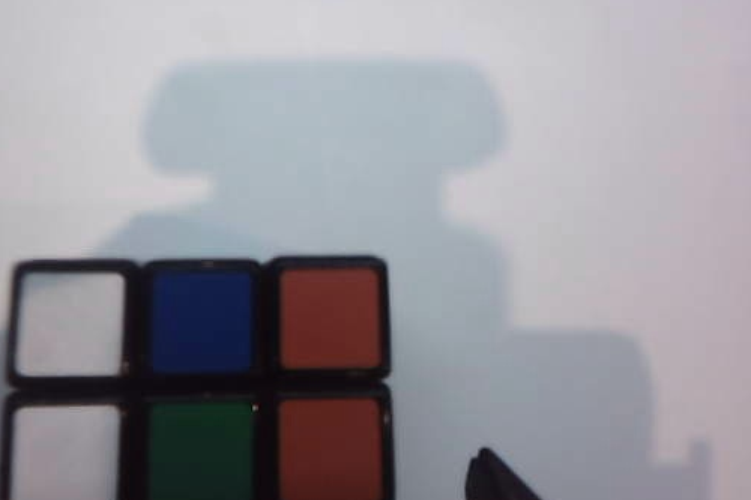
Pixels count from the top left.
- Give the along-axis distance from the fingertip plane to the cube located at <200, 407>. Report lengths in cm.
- About 0.8cm, forward only.
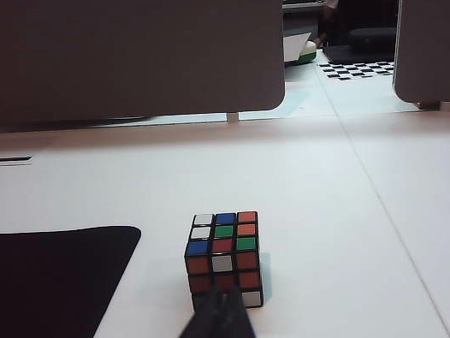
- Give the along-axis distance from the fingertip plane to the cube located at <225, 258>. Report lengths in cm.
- About 15.1cm, forward only.
